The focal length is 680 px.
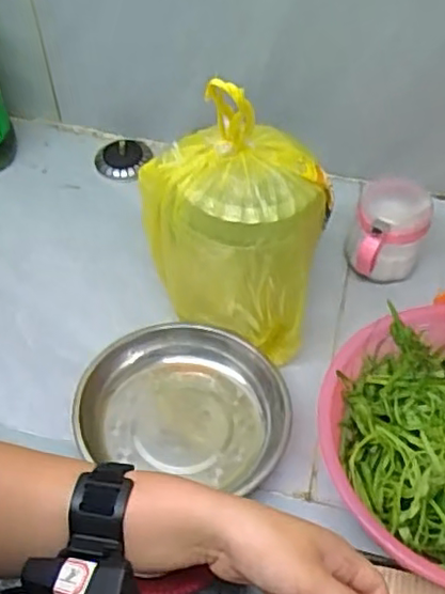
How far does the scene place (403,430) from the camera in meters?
0.622

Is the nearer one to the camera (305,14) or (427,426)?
(427,426)

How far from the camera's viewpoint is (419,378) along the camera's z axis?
0.662 meters

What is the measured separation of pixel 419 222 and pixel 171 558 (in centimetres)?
49.7

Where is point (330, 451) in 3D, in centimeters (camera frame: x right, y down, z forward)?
(9.5, 13.7, 59.8)

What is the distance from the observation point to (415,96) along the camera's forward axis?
2.679 ft

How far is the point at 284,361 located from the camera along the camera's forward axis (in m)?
0.752

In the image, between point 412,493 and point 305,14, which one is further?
point 305,14

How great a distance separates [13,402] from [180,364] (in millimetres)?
191

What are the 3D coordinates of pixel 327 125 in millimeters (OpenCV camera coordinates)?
(129, -211, 874)

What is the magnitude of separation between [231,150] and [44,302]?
1.091ft

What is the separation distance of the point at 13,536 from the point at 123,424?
11.33 inches

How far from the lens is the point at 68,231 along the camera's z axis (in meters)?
0.885

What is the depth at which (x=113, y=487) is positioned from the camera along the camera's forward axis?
0.428 metres

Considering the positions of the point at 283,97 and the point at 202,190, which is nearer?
the point at 202,190

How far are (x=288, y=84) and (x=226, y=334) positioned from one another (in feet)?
1.070

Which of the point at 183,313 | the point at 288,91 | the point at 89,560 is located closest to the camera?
the point at 89,560

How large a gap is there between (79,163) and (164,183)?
13.80 inches

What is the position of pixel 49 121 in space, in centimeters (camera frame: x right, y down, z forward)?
(-24.7, -24.9, 99.0)

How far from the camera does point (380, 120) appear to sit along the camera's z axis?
85.2 centimetres

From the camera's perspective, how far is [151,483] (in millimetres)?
437

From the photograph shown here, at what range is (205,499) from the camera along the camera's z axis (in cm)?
42.6

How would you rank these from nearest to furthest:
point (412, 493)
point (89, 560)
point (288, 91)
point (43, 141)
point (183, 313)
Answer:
1. point (89, 560)
2. point (412, 493)
3. point (183, 313)
4. point (288, 91)
5. point (43, 141)
